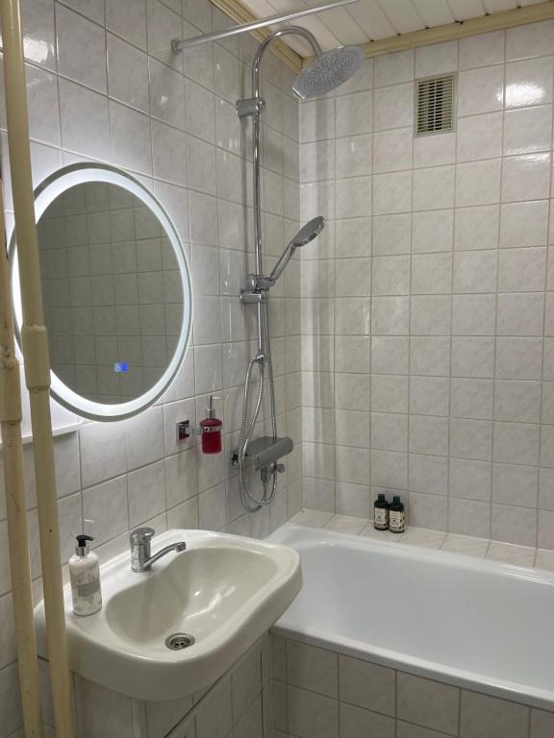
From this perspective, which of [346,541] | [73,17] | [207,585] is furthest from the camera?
[346,541]

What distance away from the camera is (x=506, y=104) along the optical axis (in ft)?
6.78

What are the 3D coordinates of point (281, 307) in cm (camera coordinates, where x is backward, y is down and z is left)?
(-236, -27, -2)

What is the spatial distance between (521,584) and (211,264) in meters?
1.58

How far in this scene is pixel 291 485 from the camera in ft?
8.27

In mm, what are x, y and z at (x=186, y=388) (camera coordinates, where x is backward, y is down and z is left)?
(-1739, 62, 288)

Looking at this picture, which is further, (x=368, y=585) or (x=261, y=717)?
(x=368, y=585)

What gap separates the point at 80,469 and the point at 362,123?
1.83m

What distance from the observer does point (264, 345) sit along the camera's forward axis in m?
2.09

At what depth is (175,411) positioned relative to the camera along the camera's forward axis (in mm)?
1689

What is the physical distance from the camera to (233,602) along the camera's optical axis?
1.46 meters

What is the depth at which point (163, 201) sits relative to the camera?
5.32 feet

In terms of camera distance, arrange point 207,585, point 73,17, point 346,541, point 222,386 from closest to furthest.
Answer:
point 73,17
point 207,585
point 222,386
point 346,541

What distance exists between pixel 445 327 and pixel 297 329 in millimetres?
651

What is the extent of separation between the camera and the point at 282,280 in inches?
92.4

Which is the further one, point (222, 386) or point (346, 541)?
point (346, 541)

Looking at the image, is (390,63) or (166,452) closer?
(166,452)

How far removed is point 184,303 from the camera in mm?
1700

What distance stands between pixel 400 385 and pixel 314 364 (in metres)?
0.40

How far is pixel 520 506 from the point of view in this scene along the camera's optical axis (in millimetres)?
2197

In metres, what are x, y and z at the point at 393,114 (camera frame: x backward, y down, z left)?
(-2.27, -1.05, -0.48)

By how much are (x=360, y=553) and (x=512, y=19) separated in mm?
2118

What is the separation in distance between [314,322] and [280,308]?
0.76 feet
